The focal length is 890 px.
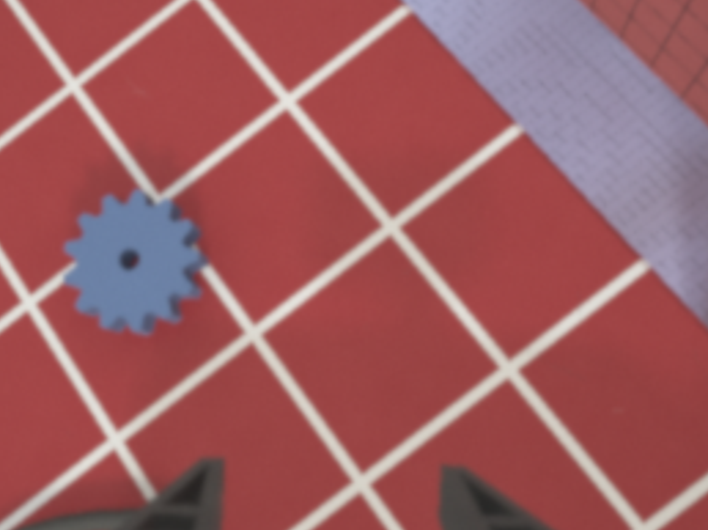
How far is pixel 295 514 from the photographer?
22.9 centimetres

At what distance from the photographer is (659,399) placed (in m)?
0.226

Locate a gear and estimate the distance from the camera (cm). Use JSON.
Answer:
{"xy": [149, 278], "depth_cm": 23.2}

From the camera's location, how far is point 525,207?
0.776ft

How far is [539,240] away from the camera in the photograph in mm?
235

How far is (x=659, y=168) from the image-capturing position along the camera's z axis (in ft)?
3.257
